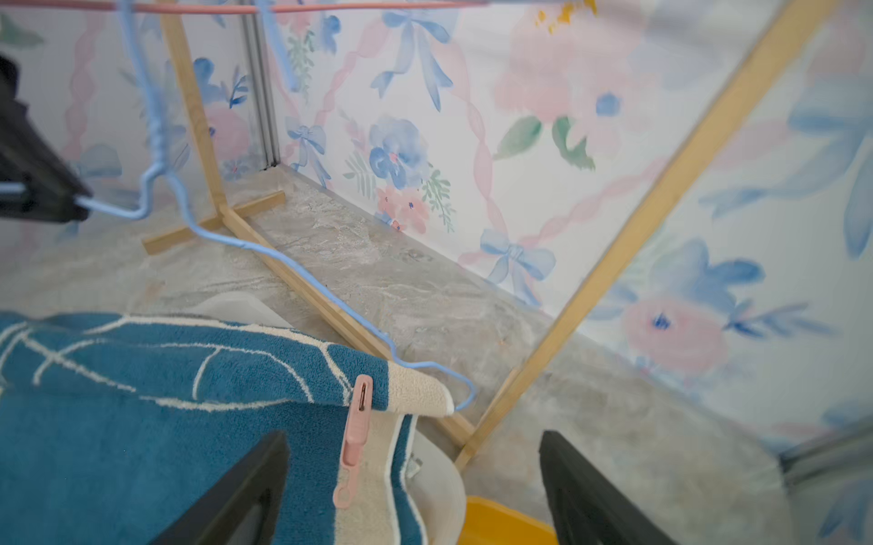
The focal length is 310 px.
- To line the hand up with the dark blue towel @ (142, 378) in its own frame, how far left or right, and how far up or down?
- Left by 17.7 cm; down by 5.6 cm.
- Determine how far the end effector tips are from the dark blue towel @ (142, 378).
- 20.3 cm.
